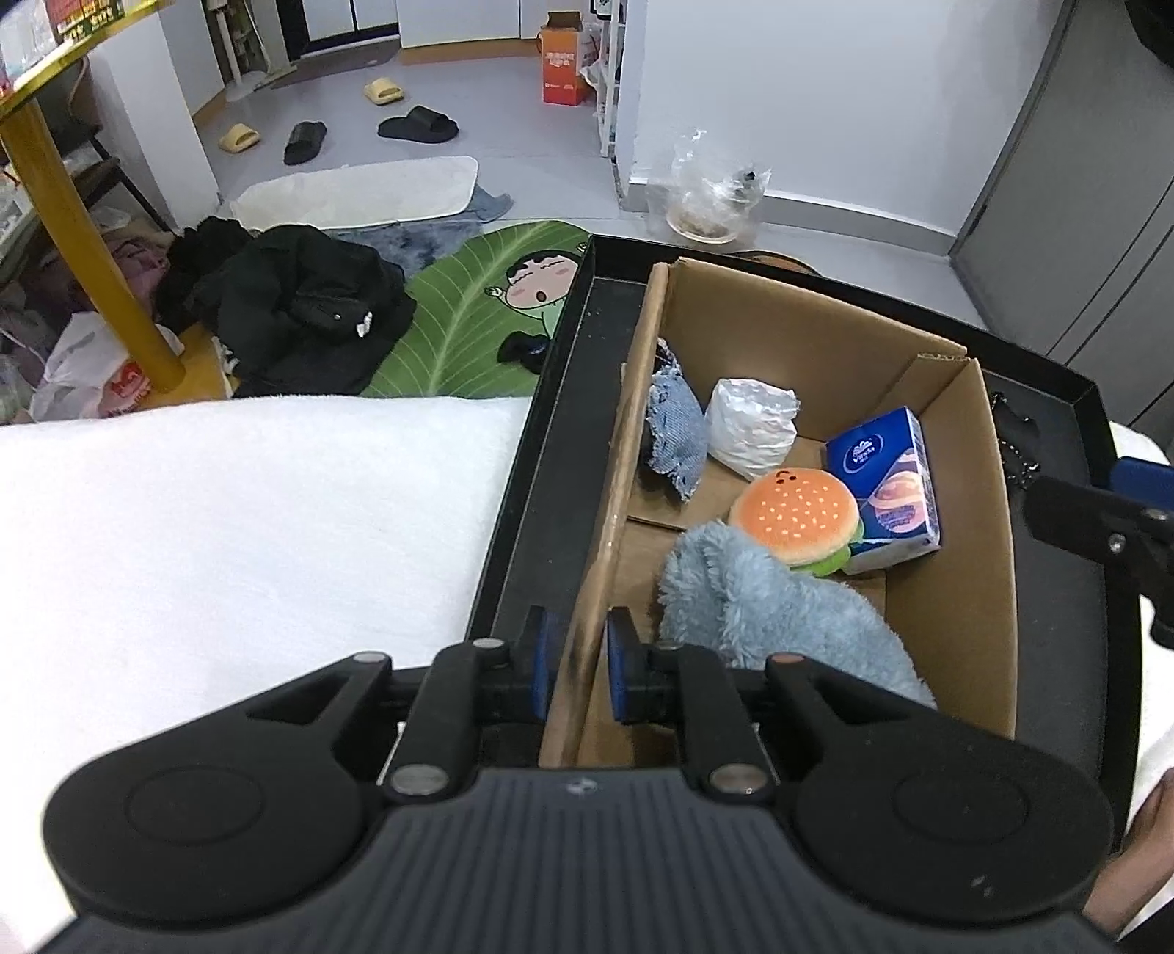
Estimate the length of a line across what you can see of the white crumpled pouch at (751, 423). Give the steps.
Actual span ≈ 4.6 cm
Opposite edges: (737, 473), (763, 382)
Span in pixels = sqrt((763 - 737)^2 + (473 - 382)^2) = 95 px
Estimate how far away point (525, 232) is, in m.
1.065
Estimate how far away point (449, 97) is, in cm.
144.1
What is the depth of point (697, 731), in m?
0.072
